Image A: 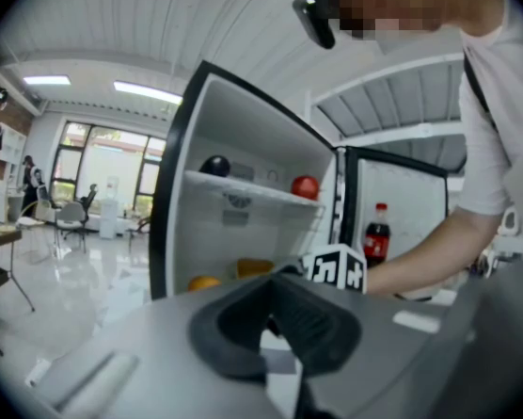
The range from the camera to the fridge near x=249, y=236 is 46.1 centimetres.
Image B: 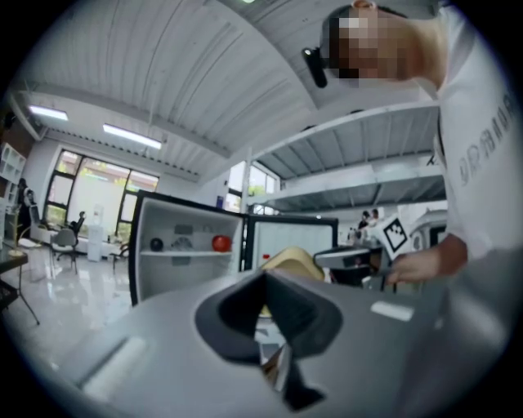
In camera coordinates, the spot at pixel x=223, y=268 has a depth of 54.8 centimetres.
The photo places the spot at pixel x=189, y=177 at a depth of 357.4 centimetres.
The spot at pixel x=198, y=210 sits 39.9 centimetres from the camera.
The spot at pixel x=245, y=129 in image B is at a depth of 197.0 centimetres.
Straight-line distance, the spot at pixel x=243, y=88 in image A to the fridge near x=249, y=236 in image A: 39.6 centimetres.
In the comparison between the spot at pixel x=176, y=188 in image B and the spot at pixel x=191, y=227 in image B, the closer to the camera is the spot at pixel x=191, y=227 in image B.
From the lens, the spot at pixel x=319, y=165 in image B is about 114.0 centimetres away.
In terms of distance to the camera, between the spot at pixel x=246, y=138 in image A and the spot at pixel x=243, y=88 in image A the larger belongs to the spot at pixel x=246, y=138 in image A.
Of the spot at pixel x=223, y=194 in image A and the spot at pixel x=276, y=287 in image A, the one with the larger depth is the spot at pixel x=223, y=194 in image A.
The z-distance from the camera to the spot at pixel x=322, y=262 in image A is 19.1 centimetres.
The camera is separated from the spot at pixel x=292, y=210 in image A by 47.6 centimetres.
